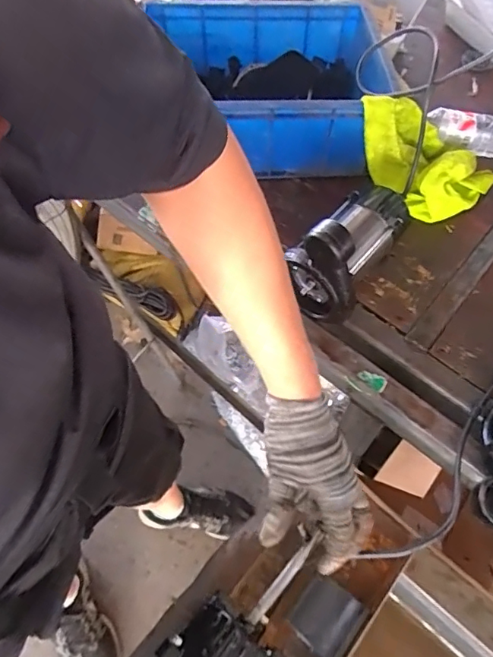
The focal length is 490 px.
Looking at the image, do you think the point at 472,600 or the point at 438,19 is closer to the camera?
the point at 472,600

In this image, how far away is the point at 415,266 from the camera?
720 mm

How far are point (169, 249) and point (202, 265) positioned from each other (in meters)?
0.355

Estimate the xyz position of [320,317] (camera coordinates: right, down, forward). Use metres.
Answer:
(0.103, -0.017, 0.679)

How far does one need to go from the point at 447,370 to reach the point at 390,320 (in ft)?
0.325

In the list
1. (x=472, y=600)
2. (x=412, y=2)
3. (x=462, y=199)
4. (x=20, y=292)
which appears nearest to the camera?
(x=20, y=292)

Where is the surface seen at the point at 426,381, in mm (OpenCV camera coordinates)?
(238, 69, 638)

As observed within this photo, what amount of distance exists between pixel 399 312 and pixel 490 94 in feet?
2.139

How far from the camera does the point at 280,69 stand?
2.702 feet

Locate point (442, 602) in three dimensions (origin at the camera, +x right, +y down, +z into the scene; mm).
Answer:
(202, 279, 508)

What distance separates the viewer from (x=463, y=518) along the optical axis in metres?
1.274

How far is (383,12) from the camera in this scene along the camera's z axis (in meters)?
0.954

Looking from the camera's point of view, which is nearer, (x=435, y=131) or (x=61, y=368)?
(x=61, y=368)

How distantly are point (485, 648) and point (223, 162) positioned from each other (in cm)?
52.5

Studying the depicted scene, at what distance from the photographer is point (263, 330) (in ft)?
1.484

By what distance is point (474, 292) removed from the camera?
70.2 cm

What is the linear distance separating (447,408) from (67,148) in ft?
1.770

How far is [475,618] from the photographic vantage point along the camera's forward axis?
0.498 m

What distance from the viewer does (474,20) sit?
97.5cm

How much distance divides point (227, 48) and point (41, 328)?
813 millimetres

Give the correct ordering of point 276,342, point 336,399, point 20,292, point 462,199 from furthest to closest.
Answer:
point 462,199, point 336,399, point 276,342, point 20,292

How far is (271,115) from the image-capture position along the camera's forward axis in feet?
2.312
